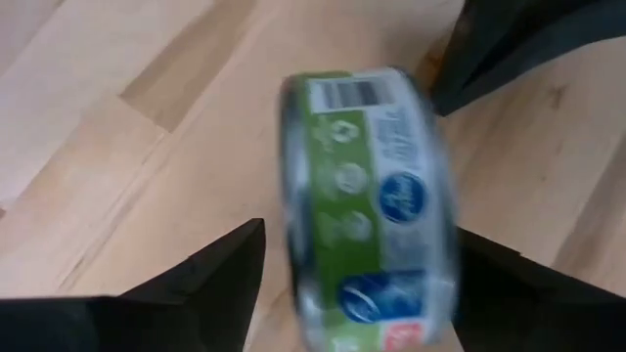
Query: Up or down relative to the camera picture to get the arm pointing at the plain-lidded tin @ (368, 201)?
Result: Up
